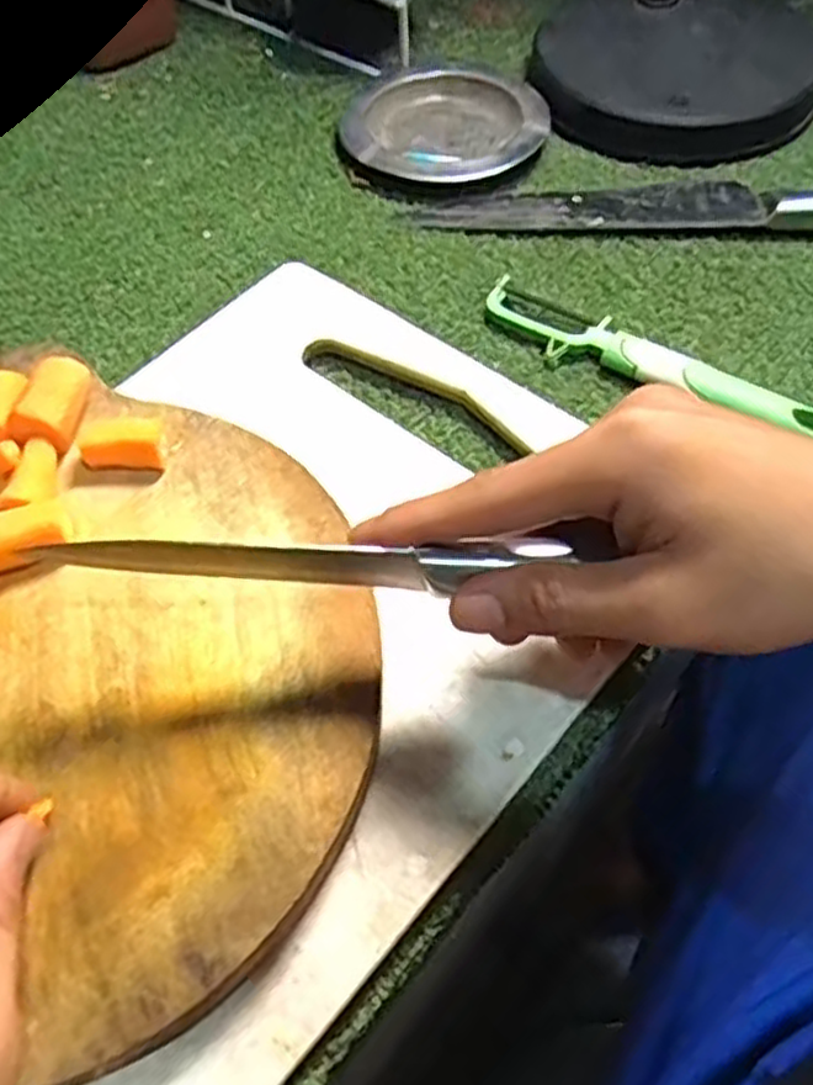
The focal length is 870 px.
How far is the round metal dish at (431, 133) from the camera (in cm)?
49.2
